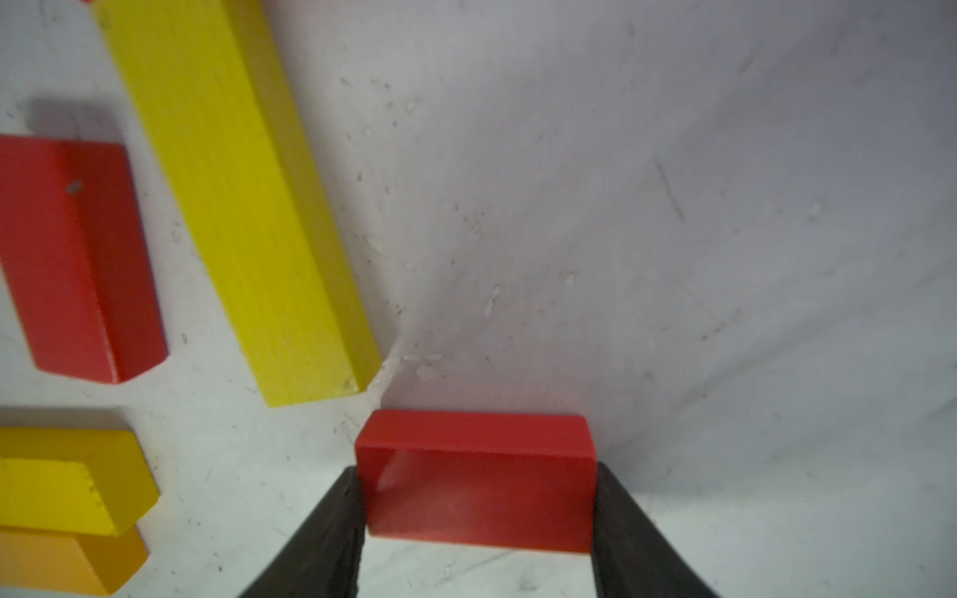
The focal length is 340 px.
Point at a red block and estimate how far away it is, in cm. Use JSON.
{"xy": [466, 478], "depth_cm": 8.6}
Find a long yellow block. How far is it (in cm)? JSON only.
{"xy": [194, 51], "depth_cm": 6.7}
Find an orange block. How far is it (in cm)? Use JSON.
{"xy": [78, 563], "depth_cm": 11.9}
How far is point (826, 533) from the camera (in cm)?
9.4
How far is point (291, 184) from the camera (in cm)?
7.3
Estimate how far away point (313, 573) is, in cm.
6.5
